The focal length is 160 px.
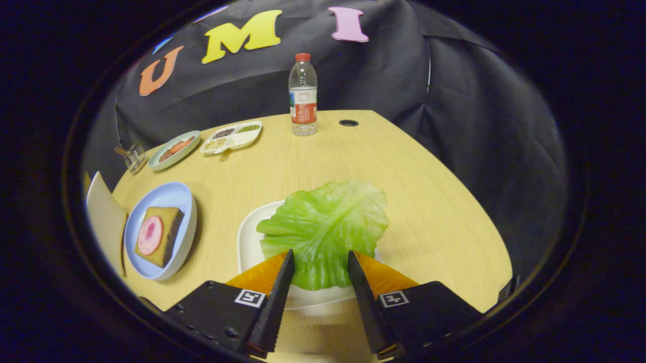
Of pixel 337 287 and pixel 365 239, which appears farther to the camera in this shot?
pixel 365 239

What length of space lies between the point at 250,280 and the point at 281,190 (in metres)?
0.164

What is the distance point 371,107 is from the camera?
26.35 inches

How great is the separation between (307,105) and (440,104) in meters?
0.645

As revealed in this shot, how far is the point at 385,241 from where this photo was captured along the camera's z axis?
0.162 metres

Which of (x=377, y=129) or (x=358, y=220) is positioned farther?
(x=377, y=129)

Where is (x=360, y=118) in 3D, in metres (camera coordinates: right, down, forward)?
(0.102, -0.240, 0.464)

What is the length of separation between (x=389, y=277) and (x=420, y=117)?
0.862 metres

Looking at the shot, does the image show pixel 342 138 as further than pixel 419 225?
Yes

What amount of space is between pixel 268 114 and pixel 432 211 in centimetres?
70.4

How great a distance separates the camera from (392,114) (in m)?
0.686

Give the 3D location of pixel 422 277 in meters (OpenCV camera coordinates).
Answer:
(0.100, 0.112, 0.122)

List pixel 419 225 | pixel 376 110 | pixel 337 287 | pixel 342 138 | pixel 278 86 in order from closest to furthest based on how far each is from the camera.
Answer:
pixel 337 287
pixel 419 225
pixel 342 138
pixel 278 86
pixel 376 110

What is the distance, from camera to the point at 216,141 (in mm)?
350

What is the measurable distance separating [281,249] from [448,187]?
0.934 feet

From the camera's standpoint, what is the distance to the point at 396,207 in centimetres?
20.2

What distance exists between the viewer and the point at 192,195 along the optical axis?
0.182m

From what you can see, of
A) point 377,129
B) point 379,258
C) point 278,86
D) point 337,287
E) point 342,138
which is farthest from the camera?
point 278,86

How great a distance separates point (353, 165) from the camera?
27.9cm

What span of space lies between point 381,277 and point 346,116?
0.506 m

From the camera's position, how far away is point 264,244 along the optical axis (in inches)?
5.86

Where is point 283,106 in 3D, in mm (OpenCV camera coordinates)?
(-187, -386, 600)

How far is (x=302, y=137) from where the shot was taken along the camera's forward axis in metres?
0.370
